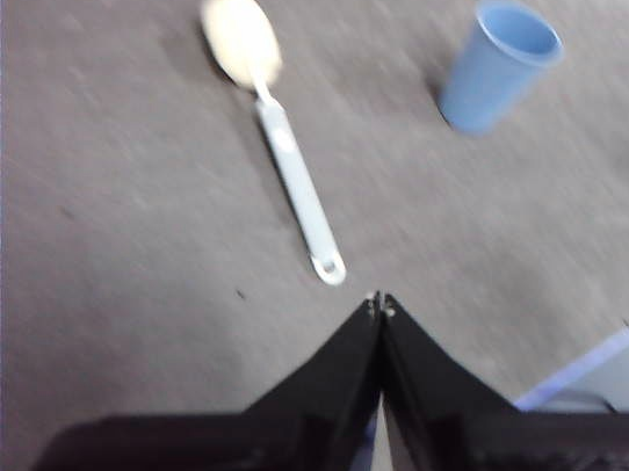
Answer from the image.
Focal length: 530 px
**how far left or right do the fingers have to go to be in line with the grey handle near [329, 263]
Report lengths in m.**
0.037 metres to the left

**How should I move — left/right, up/down — so the gripper aims at the cup near [491, 80], in m?**
0.096 metres to the right / 0.012 metres up

**Tell me the distance between the camera and the cup near [491, 80]. Report lengths in m.**
roughly 0.461 metres

**Tell me the distance between the camera and the grey handle near [329, 263]. Report lengths in m.**
roughly 0.370 metres

